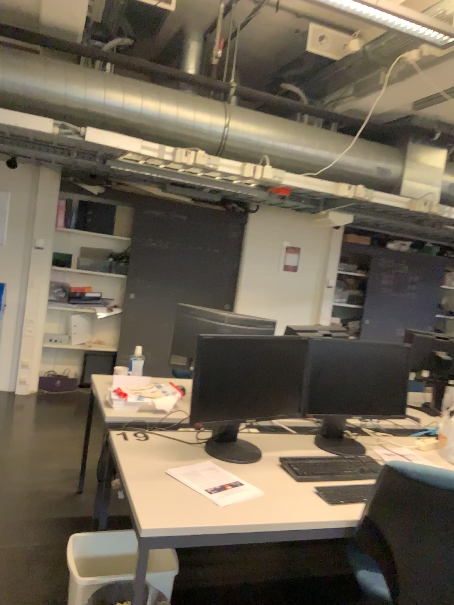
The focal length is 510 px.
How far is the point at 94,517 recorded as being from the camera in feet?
7.66

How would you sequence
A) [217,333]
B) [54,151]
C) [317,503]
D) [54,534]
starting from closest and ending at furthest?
1. [317,503]
2. [217,333]
3. [54,534]
4. [54,151]

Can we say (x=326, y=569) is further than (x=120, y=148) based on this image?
No

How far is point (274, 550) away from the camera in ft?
8.88

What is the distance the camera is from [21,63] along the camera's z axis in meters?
3.18

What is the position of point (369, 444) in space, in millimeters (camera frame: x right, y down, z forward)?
(691, 704, 2494)

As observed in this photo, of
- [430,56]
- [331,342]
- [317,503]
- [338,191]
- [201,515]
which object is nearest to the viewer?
[201,515]

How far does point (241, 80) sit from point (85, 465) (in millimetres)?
3356

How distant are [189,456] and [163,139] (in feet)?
7.14

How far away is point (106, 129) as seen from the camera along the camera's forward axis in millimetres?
3203

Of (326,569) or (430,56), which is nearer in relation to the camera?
(326,569)

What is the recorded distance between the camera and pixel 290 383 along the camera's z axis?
86.4 inches

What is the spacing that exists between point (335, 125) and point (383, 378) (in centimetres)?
253

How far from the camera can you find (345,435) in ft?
8.37

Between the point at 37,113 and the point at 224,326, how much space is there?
1840mm

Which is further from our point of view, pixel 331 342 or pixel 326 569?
pixel 326 569

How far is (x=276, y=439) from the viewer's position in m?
2.36

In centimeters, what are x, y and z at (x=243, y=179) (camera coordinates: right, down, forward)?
(11, -89, 375)

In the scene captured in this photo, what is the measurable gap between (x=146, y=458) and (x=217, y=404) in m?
0.34

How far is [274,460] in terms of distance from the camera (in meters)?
2.08

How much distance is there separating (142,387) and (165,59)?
2918 mm

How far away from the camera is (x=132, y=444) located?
6.78 ft

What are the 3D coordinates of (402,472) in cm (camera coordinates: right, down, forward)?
(51, 51, 150)
